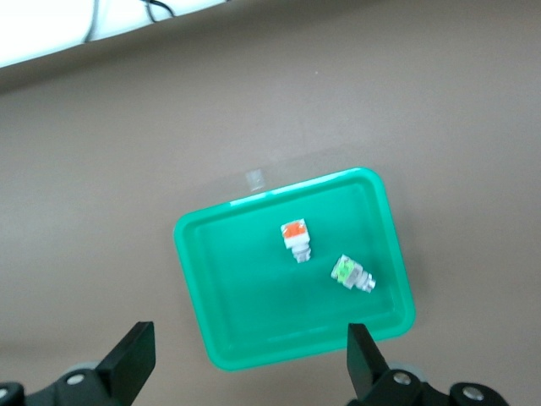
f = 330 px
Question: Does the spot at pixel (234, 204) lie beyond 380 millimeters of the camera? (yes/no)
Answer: yes

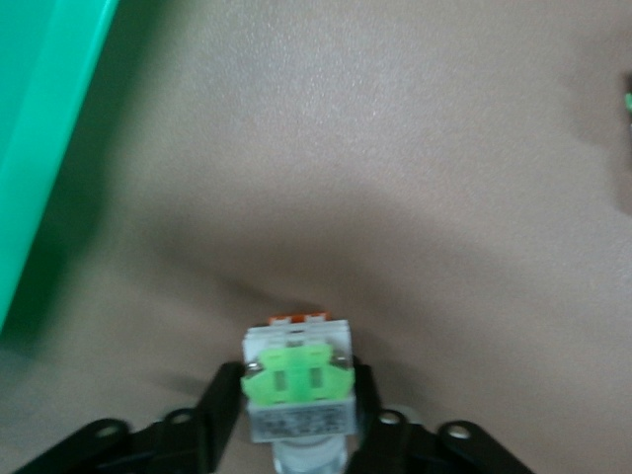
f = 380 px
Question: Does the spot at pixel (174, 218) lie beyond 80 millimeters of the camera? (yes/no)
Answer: yes

